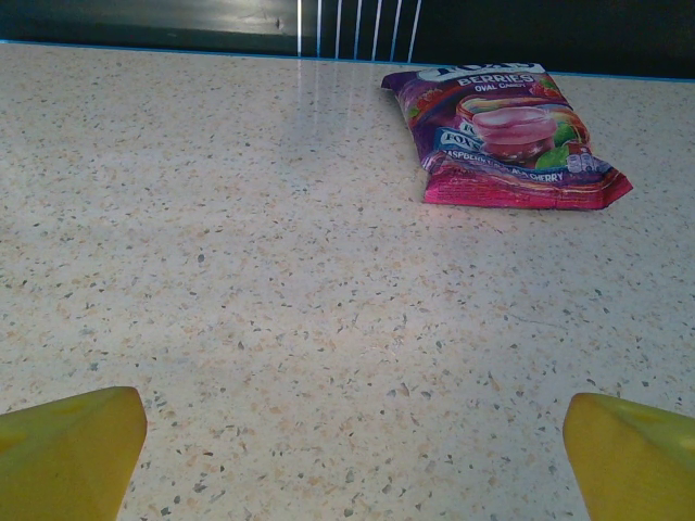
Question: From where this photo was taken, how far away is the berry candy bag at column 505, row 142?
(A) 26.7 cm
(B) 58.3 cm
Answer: (A)

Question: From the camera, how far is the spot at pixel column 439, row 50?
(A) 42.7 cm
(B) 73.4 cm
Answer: (A)

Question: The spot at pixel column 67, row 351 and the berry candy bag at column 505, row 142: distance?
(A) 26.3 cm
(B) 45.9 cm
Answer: (A)

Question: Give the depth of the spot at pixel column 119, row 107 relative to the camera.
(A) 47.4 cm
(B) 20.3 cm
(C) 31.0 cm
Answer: (C)

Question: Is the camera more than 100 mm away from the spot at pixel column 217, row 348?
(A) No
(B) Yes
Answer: (B)

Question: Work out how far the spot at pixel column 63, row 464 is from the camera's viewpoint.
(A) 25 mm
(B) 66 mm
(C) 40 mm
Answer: (B)

